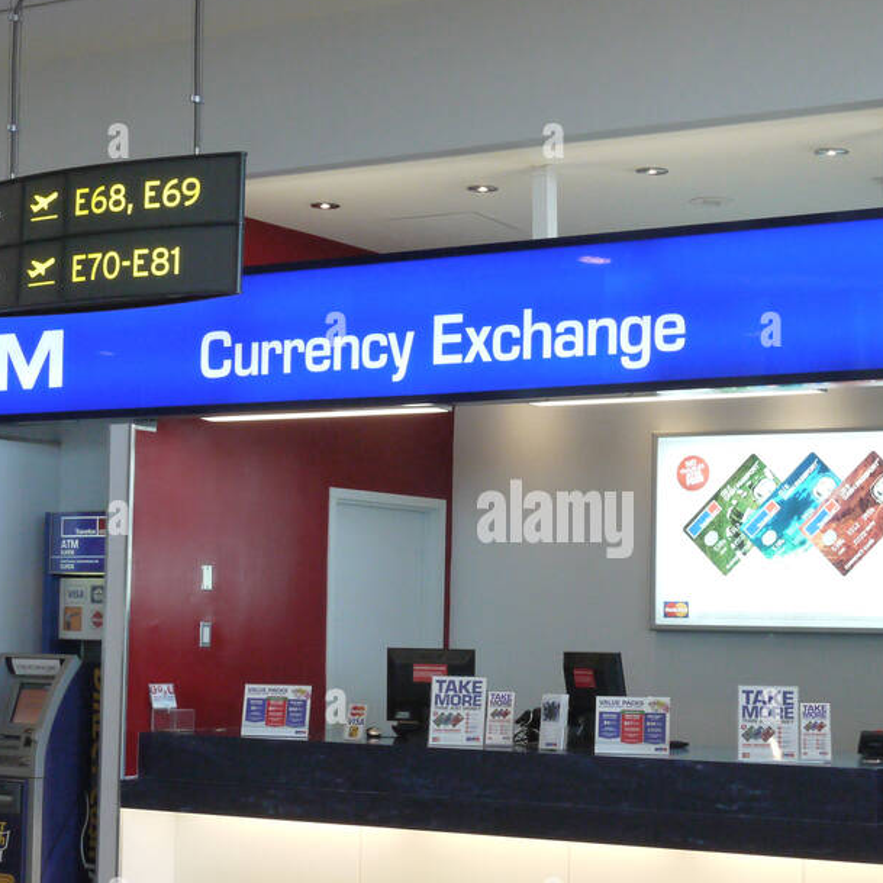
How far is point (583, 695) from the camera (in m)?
7.34
